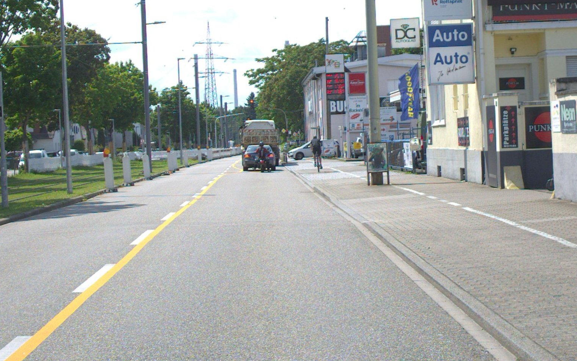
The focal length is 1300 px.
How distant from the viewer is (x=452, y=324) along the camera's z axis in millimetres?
11006

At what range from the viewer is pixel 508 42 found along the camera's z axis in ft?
115

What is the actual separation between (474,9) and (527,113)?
441 cm

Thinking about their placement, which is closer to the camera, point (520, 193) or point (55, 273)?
point (55, 273)

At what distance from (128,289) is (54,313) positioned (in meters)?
1.85

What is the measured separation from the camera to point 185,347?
979 centimetres

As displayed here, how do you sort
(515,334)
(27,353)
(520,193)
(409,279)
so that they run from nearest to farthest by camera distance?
(27,353) < (515,334) < (409,279) < (520,193)

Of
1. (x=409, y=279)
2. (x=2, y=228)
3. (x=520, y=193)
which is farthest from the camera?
(x=520, y=193)

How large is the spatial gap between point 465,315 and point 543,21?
24.5 m

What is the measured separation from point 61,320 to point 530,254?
683cm

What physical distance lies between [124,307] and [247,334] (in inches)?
85.4

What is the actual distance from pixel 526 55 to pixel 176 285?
2300 cm

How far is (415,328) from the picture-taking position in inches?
425

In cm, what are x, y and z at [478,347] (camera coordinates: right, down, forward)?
(145, 126, 994)

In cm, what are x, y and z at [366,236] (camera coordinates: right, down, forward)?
(123, 88, 2050)

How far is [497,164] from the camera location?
1321 inches

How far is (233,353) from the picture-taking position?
961cm

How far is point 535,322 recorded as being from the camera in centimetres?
1063

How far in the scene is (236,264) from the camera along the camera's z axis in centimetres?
1616

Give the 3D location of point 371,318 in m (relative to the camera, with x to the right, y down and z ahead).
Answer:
(0.72, 1.19, 11.38)

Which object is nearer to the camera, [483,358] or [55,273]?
[483,358]

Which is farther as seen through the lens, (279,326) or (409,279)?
(409,279)

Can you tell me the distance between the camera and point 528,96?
3126 centimetres
